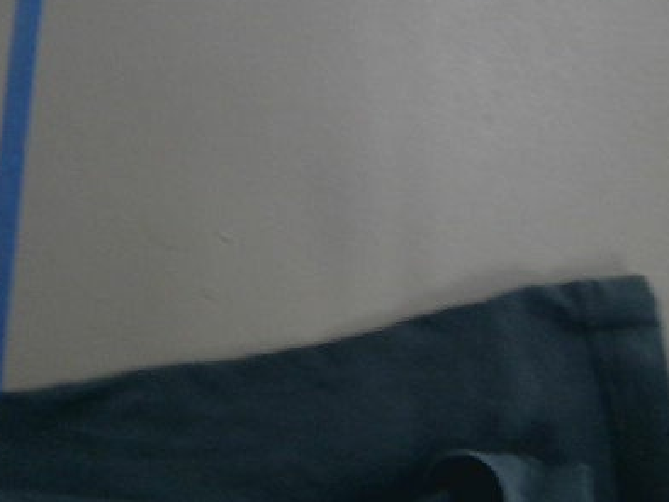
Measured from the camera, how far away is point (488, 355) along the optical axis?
28.0 centimetres

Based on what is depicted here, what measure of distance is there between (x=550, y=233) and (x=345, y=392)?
0.095 m

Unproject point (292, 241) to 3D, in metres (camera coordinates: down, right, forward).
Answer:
(-0.003, -0.015, 0.283)

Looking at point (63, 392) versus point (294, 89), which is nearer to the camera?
point (63, 392)

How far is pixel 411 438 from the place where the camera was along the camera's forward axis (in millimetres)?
274

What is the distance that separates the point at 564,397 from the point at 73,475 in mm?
171

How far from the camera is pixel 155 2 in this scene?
0.292 metres

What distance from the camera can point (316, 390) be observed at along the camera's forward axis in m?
0.275

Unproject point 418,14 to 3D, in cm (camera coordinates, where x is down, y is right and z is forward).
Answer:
(-9.0, 3.2, 29.8)

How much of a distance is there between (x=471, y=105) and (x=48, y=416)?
0.188 m

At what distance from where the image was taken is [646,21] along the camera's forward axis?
0.304m

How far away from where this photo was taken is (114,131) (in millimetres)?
284

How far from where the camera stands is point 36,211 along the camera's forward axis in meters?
0.278

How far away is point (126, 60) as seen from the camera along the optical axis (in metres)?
0.288

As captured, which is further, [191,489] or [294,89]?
[294,89]

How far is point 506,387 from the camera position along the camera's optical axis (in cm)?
27.9

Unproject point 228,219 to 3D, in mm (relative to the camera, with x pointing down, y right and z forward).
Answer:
(-11, -38, 283)

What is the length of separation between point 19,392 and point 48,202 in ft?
0.222

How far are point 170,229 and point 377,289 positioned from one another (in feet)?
0.254

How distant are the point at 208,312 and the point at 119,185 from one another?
0.057m
